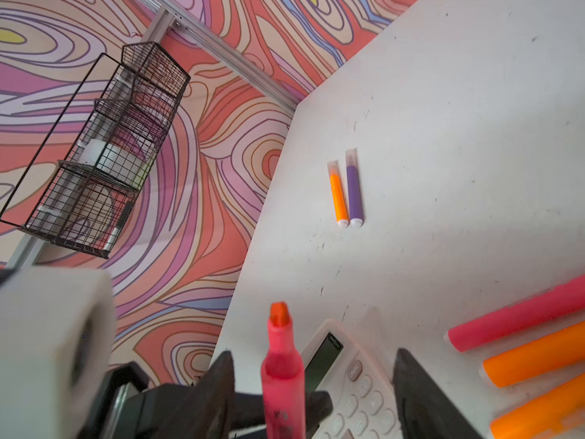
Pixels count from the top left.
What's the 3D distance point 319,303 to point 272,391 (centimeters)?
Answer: 26.6 centimeters
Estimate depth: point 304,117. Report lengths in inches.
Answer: About 26.6 inches from the camera.
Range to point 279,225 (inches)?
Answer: Maybe 21.6 inches.
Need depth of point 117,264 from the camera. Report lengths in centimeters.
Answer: 58.5 centimeters, roughly.
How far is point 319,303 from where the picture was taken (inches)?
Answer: Around 13.7 inches.
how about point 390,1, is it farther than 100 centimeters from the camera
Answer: No.
